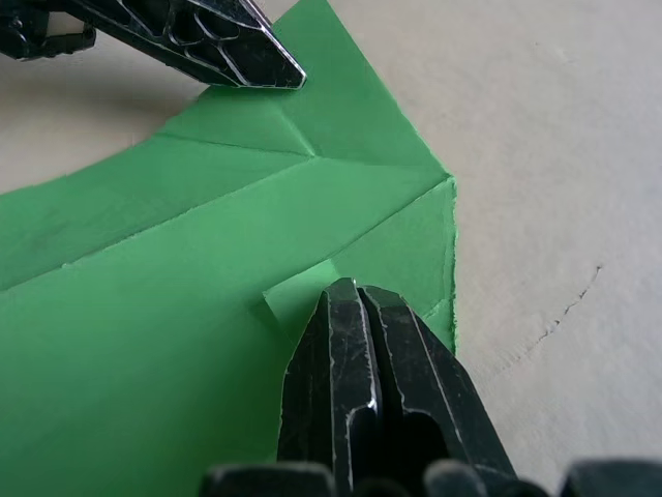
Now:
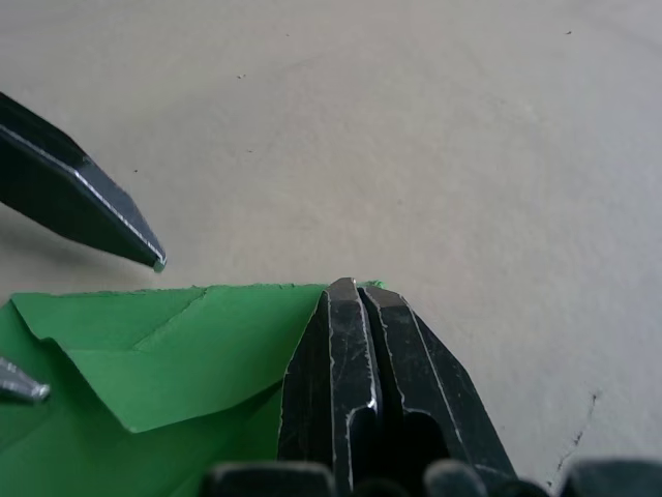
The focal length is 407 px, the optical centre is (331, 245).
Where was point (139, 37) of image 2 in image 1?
out of view
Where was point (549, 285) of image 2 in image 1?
[567, 185]
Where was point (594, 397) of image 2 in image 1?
[598, 267]
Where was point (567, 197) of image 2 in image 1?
[587, 122]
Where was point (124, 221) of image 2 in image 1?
moved
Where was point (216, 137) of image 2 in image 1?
hidden
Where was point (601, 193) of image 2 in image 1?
[617, 121]
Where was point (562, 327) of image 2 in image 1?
[575, 217]
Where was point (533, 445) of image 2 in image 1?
[546, 296]
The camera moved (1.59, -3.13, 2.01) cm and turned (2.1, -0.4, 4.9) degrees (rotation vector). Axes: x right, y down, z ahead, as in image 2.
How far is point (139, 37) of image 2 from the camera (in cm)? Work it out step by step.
Same point in image 1: out of view, so can't triangulate
Depth by eye ~ 17.7 cm
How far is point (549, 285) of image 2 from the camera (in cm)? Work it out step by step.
Same point in image 1: (567, 185)
Lens distortion: small
Corrected for the turn = (567, 185) rotated by (-2.1, 0.4, -4.9) degrees = (564, 180)
Shift in y = 180 - 285 = -105 px
Pixels from centre = 180 - 245 = -65 px
Depth = (focal length * move down - pixels from centre * move ahead) / shift = (407 * (-3.13) - (-65) * 2.01) / (-105) = (-1273.91 - (-130.65)) / (-105) = -1143.26 / (-105) = 10.9 cm
